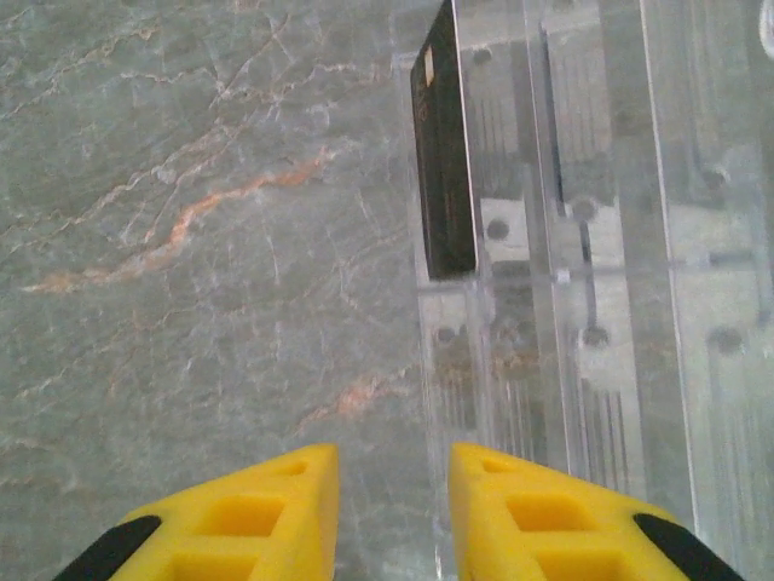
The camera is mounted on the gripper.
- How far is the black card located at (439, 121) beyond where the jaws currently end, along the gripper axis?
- 9.8 cm
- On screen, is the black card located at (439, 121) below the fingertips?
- No
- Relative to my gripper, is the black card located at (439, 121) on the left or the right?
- Right
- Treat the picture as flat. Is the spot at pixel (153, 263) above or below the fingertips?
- Above
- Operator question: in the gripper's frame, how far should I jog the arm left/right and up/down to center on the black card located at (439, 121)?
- Right by 1.6 cm, up by 5.3 cm
